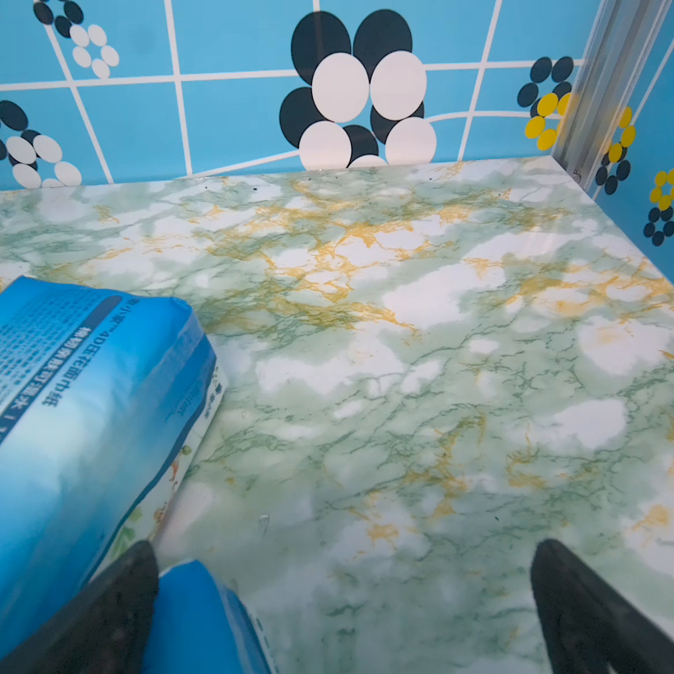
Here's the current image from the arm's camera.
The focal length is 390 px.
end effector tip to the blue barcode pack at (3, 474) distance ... 102 mm
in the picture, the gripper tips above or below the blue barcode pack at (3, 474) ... below
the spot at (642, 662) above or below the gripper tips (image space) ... below
